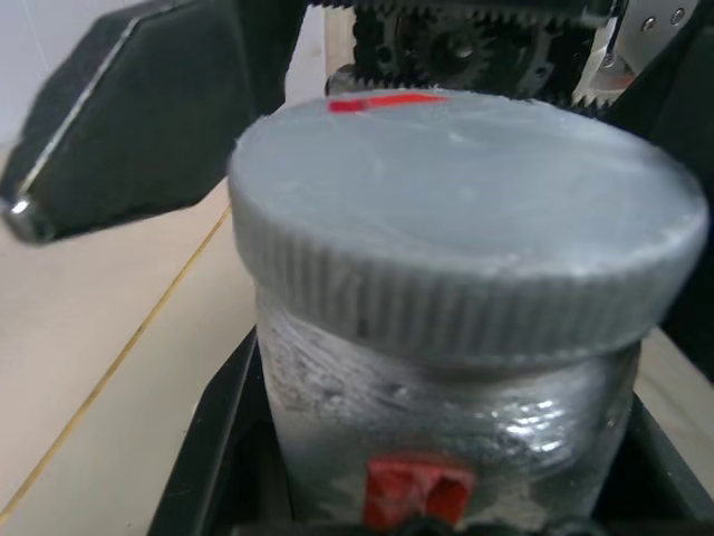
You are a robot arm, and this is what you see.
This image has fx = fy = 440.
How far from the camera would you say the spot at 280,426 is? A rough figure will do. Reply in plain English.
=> 0.06 m or so.
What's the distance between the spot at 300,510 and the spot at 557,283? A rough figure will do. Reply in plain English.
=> Somewhere around 0.05 m.
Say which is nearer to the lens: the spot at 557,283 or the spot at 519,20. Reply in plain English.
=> the spot at 557,283
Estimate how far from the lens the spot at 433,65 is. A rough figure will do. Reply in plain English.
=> Close to 0.10 m.
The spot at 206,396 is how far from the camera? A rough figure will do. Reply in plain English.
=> Roughly 0.07 m.
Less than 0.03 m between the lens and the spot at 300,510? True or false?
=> false
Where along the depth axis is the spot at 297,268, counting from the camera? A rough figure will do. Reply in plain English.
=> I'd say 0.05 m.
